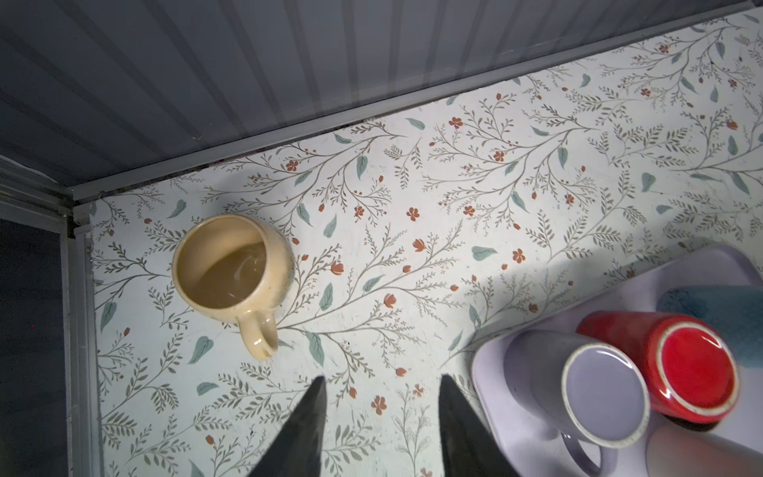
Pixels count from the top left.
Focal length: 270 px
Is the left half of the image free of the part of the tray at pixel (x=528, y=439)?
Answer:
yes
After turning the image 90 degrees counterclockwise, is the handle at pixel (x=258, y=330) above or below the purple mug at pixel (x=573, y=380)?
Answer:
below
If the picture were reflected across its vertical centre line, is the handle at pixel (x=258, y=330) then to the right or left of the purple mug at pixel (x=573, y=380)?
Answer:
right
